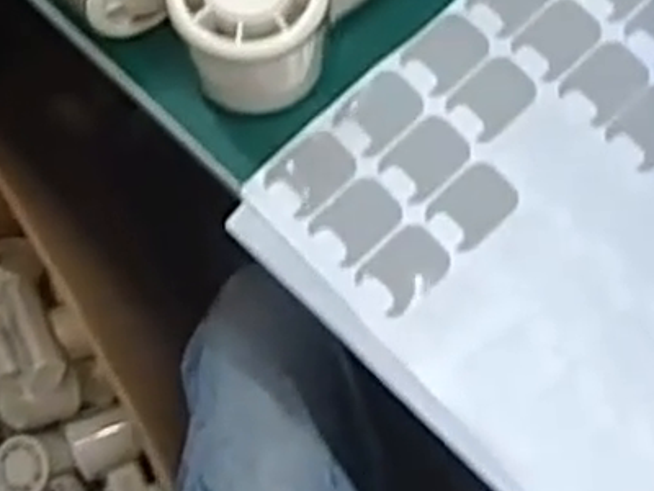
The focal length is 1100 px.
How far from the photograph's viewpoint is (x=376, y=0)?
0.447 metres

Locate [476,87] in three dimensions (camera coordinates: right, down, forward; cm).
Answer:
(6.0, -6.3, 43.7)

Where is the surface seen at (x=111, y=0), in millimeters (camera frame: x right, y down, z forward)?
(-81, -92, 417)

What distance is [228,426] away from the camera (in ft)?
2.026

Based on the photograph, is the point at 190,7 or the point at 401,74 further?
the point at 401,74

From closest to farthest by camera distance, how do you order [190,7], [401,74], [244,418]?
[190,7], [401,74], [244,418]

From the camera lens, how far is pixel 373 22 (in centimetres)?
44.4

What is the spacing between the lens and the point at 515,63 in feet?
1.435

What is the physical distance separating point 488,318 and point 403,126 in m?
0.083

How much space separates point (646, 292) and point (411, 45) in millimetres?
136

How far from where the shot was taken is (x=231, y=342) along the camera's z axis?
2.142 ft

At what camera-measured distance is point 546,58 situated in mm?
436

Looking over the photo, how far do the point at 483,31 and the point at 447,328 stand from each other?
122mm

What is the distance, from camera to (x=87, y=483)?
1032 millimetres

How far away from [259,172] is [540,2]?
0.134m

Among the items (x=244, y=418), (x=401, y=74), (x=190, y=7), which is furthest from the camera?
(x=244, y=418)

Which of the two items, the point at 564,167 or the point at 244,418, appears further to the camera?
the point at 244,418

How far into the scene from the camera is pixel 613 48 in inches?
17.10

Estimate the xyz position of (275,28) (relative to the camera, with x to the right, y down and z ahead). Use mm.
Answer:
(-18, -77, 390)

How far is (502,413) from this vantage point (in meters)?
0.407

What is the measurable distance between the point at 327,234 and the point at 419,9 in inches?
4.04

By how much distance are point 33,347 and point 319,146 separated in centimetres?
64.3
